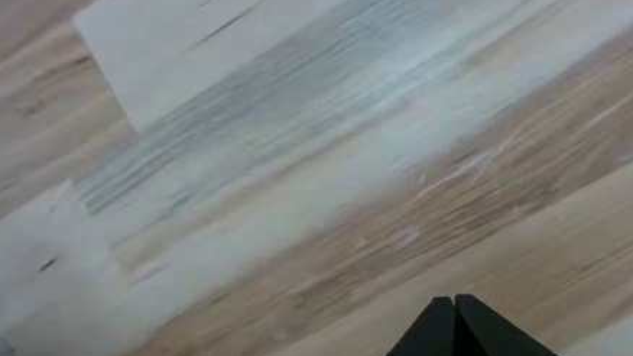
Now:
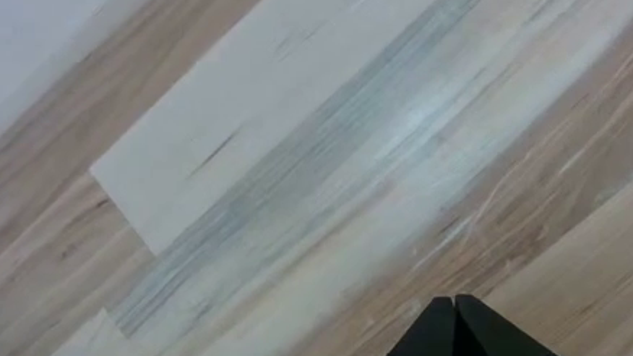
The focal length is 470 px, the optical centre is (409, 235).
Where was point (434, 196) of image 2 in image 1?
[453, 123]
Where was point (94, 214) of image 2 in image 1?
[72, 71]
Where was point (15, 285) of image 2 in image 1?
out of view
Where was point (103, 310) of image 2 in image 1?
[68, 180]
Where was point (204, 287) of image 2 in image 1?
[187, 175]
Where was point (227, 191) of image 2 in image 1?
[229, 75]
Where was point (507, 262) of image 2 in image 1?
[515, 207]
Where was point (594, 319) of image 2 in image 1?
[590, 279]
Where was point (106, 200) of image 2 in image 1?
[87, 58]
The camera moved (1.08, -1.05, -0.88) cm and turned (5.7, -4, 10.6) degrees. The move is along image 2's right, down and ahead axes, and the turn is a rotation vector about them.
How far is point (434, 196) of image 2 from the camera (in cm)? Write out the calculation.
Match in image 1: (453, 123)
Lens distortion: small
With the camera's turn undone = (453, 123) rotated by (-5.7, 4, -10.6) degrees = (468, 161)
Disparity in y = 161 - 196 = -35 px
Pixels from centre = 161 - 235 = -74 px
Depth = (focal length × move down - pixels from centre × move ahead) / disparity = (470 × (-1.05) - (-74) × (-0.88)) / (-35) = (-493.5 - 65.12) / (-35) = -558.62 / (-35) = 16.0 cm
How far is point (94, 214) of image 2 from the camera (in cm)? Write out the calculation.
Match in image 1: (72, 71)
Lens distortion: small
With the camera's turn undone = (72, 71) rotated by (-5.7, 4, -10.6) degrees = (108, 185)
Disparity in y = 185 - 214 = -29 px
Pixels from centre = 185 - 235 = -50 px
Depth = (focal length × move down - pixels from centre × move ahead) / disparity = (470 × (-1.05) - (-50) × (-0.88)) / (-29) = (-493.5 - 44) / (-29) = -537.5 / (-29) = 18.5 cm
